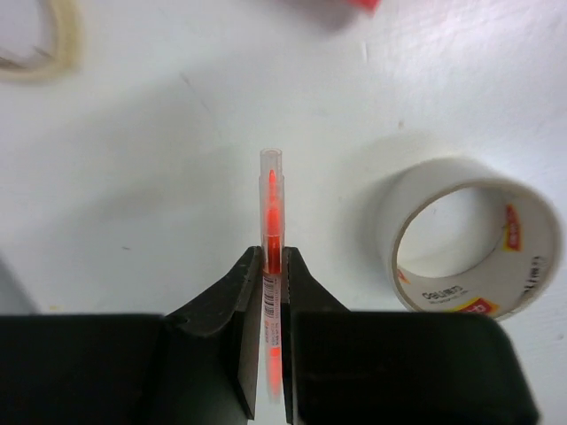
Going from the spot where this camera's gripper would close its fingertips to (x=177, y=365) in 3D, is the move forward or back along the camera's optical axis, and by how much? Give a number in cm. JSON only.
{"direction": "back", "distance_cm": 10.4}

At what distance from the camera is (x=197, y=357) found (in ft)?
0.158

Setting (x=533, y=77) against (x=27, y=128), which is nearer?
(x=533, y=77)

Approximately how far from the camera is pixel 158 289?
24.0cm

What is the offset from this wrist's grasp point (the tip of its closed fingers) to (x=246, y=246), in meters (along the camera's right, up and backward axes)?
(-0.019, -0.003, -0.074)

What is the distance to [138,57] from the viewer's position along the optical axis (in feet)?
0.605

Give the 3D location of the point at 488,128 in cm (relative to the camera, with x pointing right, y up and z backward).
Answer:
(11.1, 4.8, -18.7)

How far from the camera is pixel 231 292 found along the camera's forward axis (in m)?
0.093

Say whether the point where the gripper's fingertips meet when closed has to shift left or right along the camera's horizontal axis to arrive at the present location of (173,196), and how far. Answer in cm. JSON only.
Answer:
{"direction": "left", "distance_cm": 6.4}

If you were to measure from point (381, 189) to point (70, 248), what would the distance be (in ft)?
0.681

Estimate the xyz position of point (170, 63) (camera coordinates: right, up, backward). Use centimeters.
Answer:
(-6.2, 8.3, -18.4)

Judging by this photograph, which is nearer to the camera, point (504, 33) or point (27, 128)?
point (504, 33)

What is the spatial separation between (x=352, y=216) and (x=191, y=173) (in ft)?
0.328

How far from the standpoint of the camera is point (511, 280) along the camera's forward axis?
0.187 metres

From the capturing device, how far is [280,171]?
0.201m

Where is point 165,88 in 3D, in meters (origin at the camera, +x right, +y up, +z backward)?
(-0.067, 0.071, -0.190)

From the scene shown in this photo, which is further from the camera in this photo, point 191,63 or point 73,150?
point 73,150

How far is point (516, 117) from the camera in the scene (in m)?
0.184

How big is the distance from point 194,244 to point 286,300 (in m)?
0.149

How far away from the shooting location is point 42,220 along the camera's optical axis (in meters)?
0.225

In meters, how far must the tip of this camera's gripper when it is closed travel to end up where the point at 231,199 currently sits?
0.073

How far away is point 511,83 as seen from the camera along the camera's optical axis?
178mm

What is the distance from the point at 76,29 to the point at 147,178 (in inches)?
3.35

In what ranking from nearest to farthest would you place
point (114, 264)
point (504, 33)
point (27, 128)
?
point (504, 33), point (27, 128), point (114, 264)

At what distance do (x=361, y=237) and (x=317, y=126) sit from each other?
2.90 inches

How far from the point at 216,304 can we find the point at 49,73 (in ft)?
0.608

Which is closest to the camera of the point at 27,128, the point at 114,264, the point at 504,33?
the point at 504,33
